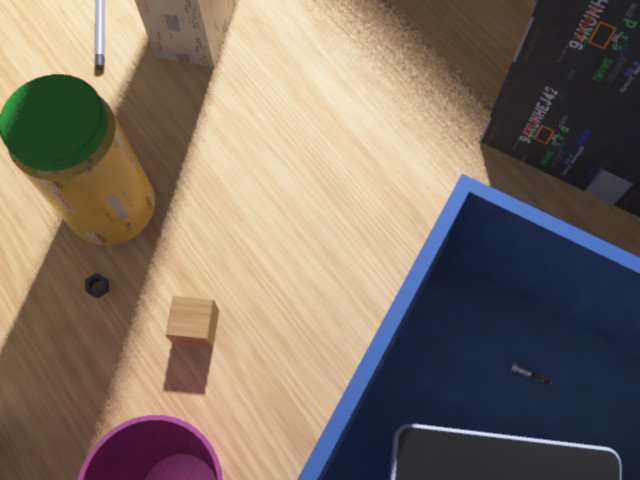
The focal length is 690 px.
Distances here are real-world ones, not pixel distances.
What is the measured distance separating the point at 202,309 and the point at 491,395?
22.1 cm

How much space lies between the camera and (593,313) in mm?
491

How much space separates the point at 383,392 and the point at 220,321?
0.14 metres

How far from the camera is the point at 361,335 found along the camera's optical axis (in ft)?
1.72

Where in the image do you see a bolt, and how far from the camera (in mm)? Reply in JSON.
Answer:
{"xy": [529, 373], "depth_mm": 502}

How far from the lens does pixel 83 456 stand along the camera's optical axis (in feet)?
1.61

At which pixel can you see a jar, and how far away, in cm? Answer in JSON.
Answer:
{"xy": [77, 158], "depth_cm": 42.9}

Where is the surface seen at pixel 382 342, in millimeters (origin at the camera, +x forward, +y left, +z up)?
(399, -36, -60)

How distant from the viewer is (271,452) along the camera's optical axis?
49.1 cm

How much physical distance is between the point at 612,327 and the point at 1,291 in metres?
0.46

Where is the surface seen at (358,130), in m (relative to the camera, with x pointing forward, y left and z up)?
(0.589, -0.033, 0.094)

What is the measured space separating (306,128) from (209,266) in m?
0.15

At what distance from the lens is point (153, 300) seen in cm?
53.3

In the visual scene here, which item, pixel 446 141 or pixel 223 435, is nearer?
pixel 223 435

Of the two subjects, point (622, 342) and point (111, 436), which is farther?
point (622, 342)

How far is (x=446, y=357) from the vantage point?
0.51 metres

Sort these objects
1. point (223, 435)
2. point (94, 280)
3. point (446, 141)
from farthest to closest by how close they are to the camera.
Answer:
point (446, 141) → point (94, 280) → point (223, 435)

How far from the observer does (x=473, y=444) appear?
1.428 feet

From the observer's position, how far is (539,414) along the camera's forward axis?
49.7 cm
